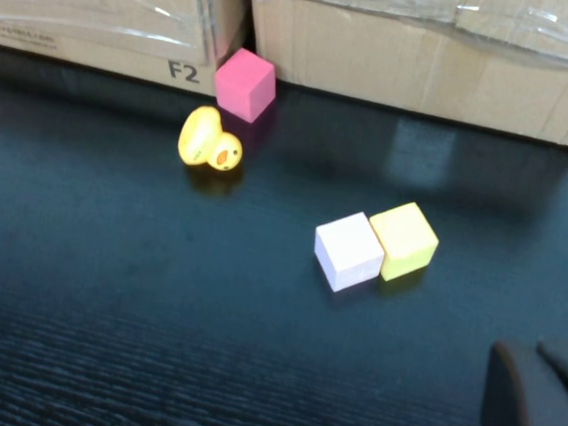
Tell me the distance from the viewpoint to the spot at (x=470, y=293). Report lengths in millimetres.

427 millimetres

How far from the camera would you say the spot at (x=407, y=407) is? Report lengths in millimetres.

384 millimetres

Is the spot at (x=235, y=230) less than 330 millimetres out from the lens?

no

what depth is the spot at (x=42, y=399) at
Report lengths in millimetres.

383 millimetres

Who's farther from the camera here, the spot at (x=347, y=392) or the spot at (x=4, y=132)?

the spot at (x=4, y=132)

From this vantage point, how far off is the spot at (x=394, y=132)? Report lengths in millimetres.

500 millimetres

Roughly how far is the spot at (x=4, y=132) from the spot at (x=235, y=230) in the actual scene? Report lengths in millimetres.

204 millimetres

